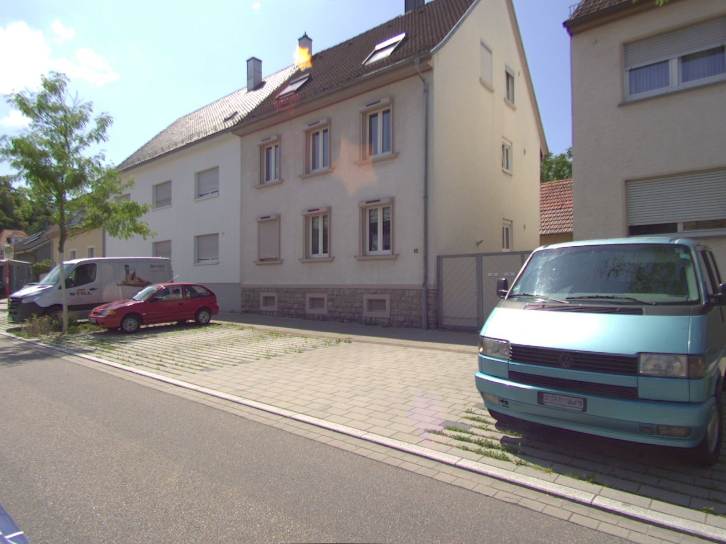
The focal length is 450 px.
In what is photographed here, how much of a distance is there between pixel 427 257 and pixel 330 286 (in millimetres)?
3788

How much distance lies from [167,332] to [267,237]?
5.21m

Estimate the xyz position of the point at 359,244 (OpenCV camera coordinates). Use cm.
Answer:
(-11, -84, 1416)

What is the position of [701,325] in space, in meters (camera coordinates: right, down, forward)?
(2.49, 0.39, 3.50)

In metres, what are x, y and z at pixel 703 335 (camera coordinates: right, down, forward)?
(2.45, 0.44, 3.43)

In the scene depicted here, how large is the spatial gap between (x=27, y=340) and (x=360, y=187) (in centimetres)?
1041

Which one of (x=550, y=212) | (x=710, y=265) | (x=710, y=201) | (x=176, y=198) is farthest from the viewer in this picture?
(x=550, y=212)

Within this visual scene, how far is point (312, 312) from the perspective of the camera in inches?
605

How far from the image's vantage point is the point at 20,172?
488 inches

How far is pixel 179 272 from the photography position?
20.9 meters

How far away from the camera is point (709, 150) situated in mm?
9014

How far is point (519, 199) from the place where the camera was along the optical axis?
18.0m

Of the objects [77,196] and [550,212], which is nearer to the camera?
[77,196]

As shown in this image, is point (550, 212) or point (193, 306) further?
point (550, 212)

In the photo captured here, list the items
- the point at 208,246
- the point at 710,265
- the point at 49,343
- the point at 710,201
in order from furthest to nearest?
1. the point at 208,246
2. the point at 49,343
3. the point at 710,201
4. the point at 710,265

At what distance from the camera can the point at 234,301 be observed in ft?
59.6

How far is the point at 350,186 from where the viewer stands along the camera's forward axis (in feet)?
47.7

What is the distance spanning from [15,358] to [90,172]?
5.34 m

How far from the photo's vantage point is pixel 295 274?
16001 mm

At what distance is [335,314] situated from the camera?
580 inches

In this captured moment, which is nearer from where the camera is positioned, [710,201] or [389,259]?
[710,201]

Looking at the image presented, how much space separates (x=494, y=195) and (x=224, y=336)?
10.2m

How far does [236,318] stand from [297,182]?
5.60 meters
